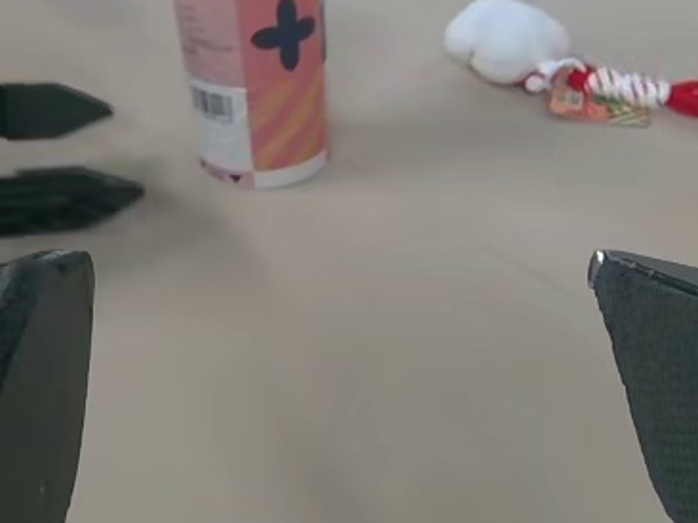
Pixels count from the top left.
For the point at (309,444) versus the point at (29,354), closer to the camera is the point at (29,354).
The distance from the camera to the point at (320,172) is 332 mm.
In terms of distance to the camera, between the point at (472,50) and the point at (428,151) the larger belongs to the point at (472,50).
